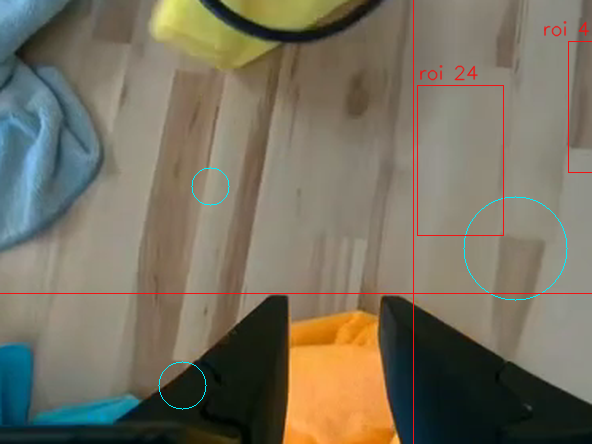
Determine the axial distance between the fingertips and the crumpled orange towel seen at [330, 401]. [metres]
0.168 m from the fingertips.
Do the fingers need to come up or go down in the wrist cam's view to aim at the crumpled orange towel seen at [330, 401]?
Go down.
